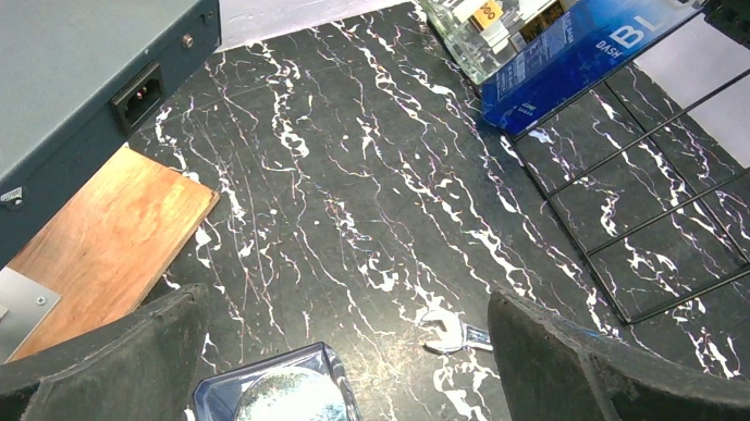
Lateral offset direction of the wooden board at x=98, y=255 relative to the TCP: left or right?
left
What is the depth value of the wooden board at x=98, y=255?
460 millimetres
